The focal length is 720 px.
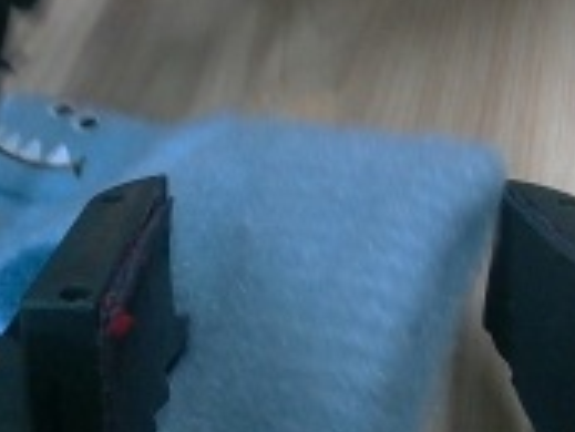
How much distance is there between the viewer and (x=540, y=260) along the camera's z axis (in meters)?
0.085

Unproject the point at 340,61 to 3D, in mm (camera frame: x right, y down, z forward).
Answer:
(11, -33, 154)

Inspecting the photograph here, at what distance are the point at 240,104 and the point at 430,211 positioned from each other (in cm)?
6.9

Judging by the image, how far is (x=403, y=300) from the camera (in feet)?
0.312

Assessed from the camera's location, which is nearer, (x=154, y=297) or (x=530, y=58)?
(x=154, y=297)

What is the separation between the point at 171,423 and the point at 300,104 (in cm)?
7.9

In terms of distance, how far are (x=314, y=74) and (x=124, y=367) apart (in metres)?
0.094

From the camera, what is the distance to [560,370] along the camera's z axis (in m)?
0.081

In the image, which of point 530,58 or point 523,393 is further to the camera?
point 530,58

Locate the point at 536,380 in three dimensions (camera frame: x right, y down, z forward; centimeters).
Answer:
(3.0, 2.0, 8.7)

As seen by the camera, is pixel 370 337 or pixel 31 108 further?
pixel 31 108

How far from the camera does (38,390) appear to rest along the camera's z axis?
69mm

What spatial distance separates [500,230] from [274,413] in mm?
40

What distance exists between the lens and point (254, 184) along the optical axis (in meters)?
0.104

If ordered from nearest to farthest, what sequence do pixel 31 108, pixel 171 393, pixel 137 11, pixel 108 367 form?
pixel 108 367 < pixel 171 393 < pixel 31 108 < pixel 137 11

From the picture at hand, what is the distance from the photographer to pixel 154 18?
0.573ft

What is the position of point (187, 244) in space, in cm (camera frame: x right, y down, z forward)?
(-1.4, 0.4, 10.0)

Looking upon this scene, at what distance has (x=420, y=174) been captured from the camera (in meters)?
0.099

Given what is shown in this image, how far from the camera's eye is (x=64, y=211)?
120 millimetres

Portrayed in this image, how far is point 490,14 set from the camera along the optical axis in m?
0.151

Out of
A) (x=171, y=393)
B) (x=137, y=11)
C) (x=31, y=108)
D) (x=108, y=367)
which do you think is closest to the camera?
(x=108, y=367)

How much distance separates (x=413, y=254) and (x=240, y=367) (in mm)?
27

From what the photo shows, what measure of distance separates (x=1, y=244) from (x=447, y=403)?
75 millimetres
